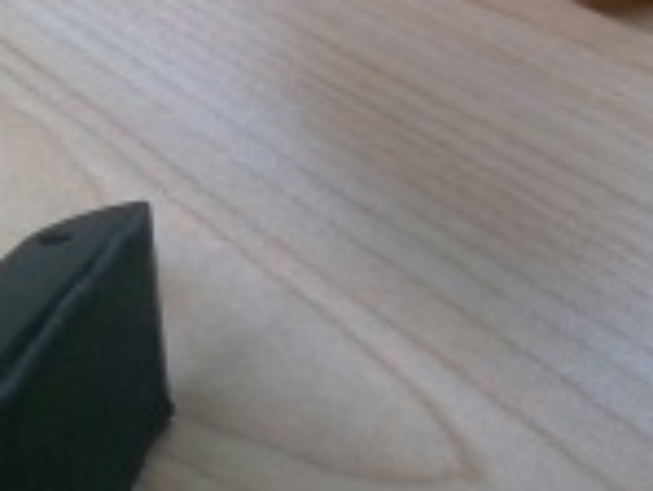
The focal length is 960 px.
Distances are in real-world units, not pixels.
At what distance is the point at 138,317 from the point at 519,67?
64 millimetres

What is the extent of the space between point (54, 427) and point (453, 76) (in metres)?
0.07

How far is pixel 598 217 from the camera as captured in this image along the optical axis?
0.376 feet

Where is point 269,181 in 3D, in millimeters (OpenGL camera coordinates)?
(-7, 8, -122)

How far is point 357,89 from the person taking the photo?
12.6cm

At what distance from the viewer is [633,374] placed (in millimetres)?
106

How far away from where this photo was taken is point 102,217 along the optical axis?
0.291ft

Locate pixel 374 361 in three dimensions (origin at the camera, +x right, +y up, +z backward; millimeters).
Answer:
(6, -13, -110)

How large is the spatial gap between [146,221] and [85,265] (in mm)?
10

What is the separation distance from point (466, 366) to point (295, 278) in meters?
0.02

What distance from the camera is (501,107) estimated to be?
12.3 centimetres

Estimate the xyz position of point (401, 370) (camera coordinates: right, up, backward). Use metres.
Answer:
(0.009, -0.014, -0.110)

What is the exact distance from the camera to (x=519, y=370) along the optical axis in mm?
108

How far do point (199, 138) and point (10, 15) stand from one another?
0.04 metres

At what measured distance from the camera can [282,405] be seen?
11.0 cm

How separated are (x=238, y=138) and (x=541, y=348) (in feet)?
0.15

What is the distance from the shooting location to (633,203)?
115 mm

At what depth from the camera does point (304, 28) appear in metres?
0.13
